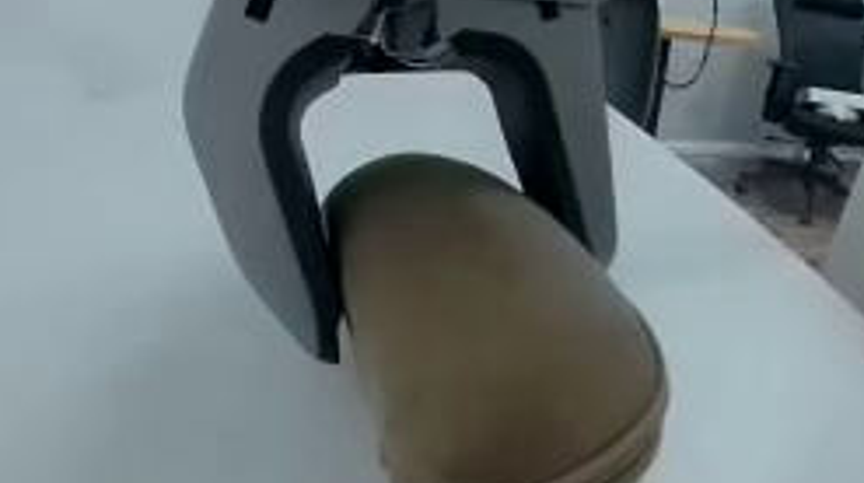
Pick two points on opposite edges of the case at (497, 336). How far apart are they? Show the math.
True size ≈ 6.3 cm
Opposite edges: (364, 383), (622, 294)
Size in pixels = √((622 − 364)² + (383 − 294)²) = 273 px
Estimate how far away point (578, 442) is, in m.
0.098
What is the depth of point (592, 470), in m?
0.096
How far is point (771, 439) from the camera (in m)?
0.162
